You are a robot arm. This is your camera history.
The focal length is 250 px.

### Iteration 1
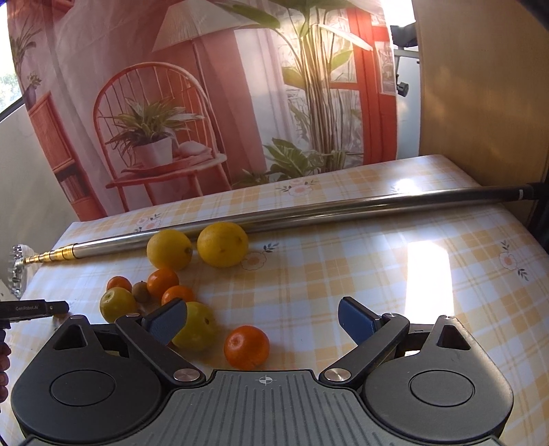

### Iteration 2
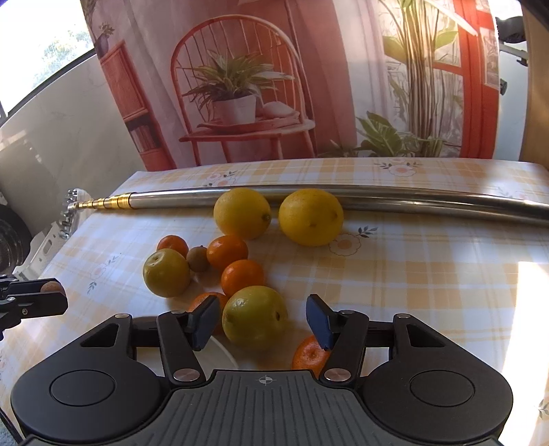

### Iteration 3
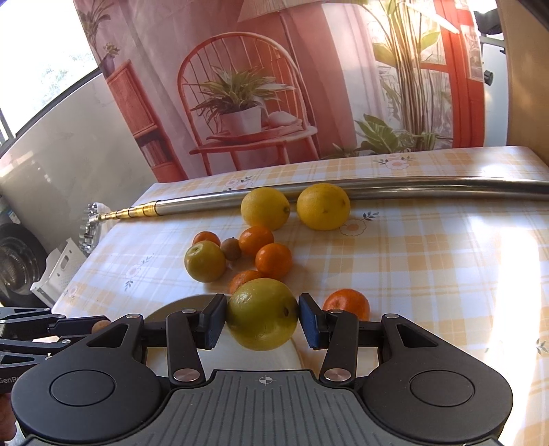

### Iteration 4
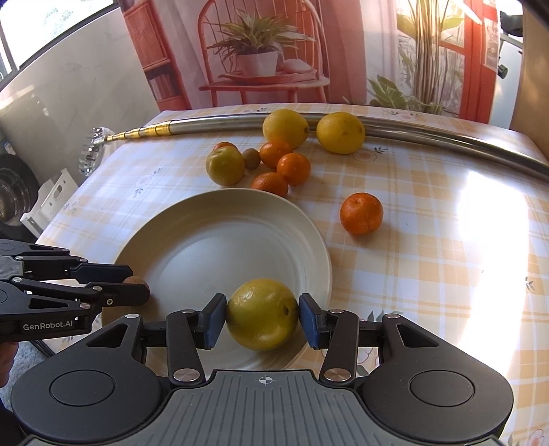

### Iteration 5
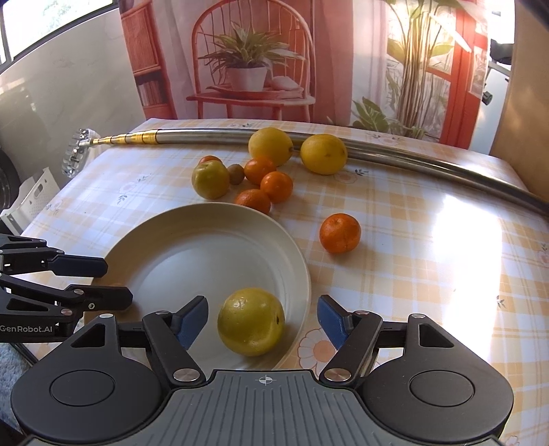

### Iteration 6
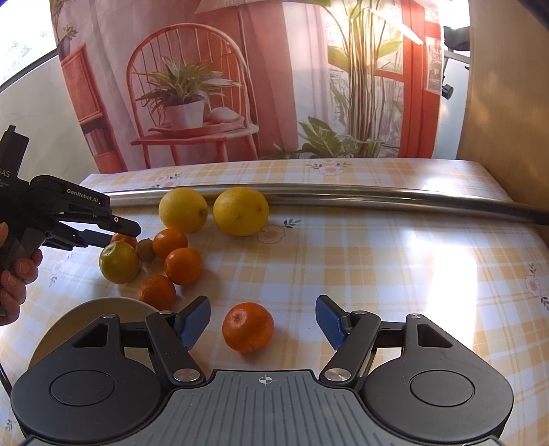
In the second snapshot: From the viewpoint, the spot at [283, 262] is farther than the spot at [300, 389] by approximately nineteen centimetres.
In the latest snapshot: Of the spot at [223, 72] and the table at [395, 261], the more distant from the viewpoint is the spot at [223, 72].
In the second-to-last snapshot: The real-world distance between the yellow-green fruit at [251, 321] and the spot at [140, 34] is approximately one hundred six centimetres.
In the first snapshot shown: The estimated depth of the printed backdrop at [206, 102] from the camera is sixty-one centimetres.
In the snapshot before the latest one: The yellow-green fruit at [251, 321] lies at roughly fifteen centimetres from the camera.
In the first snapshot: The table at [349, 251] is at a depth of twenty-nine centimetres.
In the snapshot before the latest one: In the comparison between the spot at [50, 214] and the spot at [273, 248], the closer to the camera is the spot at [273, 248].
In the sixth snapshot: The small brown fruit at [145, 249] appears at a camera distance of twenty-seven centimetres.
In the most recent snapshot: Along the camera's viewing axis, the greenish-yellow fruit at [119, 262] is twenty-four centimetres out.
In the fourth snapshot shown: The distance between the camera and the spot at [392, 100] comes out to fifty-eight centimetres.
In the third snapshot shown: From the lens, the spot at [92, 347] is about six centimetres away.
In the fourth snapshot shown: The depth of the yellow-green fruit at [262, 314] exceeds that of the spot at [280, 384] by seven centimetres.
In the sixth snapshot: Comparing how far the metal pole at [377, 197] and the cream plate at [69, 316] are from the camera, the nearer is the cream plate.
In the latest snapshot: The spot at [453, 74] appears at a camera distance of fifty-two centimetres.
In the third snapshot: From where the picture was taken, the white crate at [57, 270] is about eighty-nine centimetres away.
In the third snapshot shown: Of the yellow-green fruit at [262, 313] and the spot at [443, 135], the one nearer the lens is the yellow-green fruit at [262, 313].
